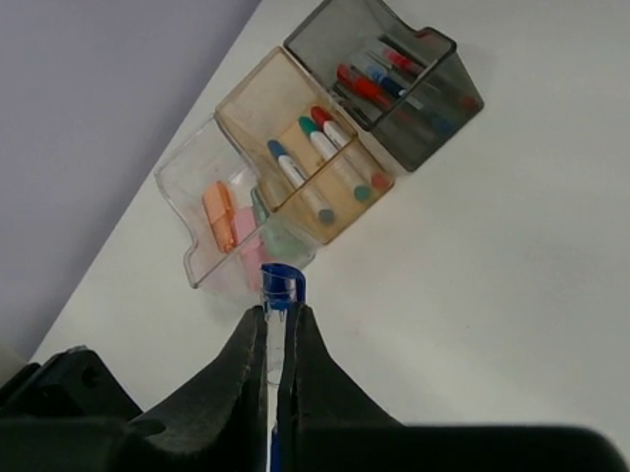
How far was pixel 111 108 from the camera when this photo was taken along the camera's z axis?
0.622 meters

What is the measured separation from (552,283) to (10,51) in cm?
52.8

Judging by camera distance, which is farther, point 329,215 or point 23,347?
point 23,347

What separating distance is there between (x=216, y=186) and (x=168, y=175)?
0.151 ft

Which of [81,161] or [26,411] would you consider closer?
[26,411]

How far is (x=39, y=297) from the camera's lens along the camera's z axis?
0.635 meters

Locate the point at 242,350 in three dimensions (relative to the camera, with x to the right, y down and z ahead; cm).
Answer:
(-1.4, 2.3, 11.1)

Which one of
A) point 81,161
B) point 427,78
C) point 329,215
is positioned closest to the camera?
point 427,78

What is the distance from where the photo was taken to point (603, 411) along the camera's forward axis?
0.276 m

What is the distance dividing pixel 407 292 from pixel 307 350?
271mm

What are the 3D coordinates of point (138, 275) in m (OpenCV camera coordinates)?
(-0.180, 0.040, 0.568)

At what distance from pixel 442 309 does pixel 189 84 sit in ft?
1.485

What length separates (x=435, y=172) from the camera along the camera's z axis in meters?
0.405

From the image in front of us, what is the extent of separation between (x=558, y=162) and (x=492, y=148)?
4.7cm

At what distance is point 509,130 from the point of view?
38.5 cm

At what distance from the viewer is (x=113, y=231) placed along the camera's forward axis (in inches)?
26.31

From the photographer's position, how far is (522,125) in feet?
1.249

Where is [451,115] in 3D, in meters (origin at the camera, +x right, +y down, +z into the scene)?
(0.095, -0.084, 0.396)

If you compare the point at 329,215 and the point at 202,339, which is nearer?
the point at 329,215

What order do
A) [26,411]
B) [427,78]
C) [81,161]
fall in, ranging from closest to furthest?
1. [26,411]
2. [427,78]
3. [81,161]

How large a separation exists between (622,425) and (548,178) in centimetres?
15.2

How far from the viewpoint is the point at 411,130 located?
388 millimetres

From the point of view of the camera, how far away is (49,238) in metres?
0.622
